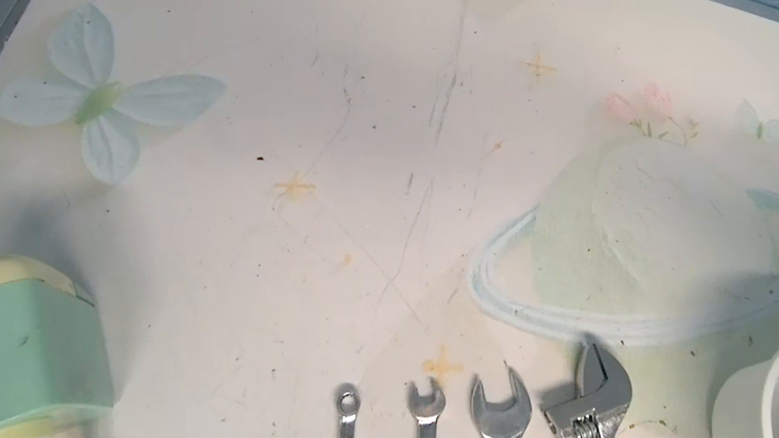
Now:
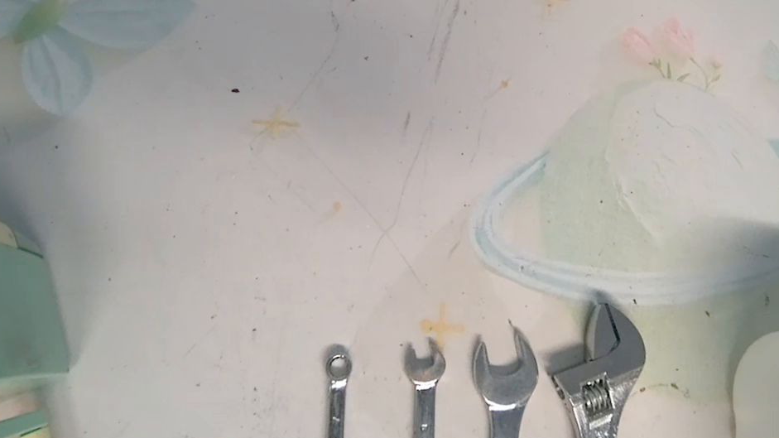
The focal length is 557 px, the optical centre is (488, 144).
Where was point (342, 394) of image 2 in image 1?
[351, 428]
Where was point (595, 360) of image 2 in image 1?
[584, 397]
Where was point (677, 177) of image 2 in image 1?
[659, 226]
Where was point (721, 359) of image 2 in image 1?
[706, 396]
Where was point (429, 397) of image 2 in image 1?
[430, 431]
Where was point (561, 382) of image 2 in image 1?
[553, 417]
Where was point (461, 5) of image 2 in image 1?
[458, 77]
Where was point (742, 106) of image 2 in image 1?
[720, 159]
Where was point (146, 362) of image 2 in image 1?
[179, 400]
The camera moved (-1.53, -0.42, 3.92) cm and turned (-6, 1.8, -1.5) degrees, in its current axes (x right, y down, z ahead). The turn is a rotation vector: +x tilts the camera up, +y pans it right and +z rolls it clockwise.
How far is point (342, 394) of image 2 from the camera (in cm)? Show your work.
Same point in image 1: (351, 428)
Lens distortion: small, but non-square pixels can throw off triangulation
Depth by eye ≈ 27.2 cm
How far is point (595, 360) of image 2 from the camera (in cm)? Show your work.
Same point in image 1: (584, 397)
Lens distortion: small, but non-square pixels can throw off triangulation
Depth by eye ≈ 30.3 cm
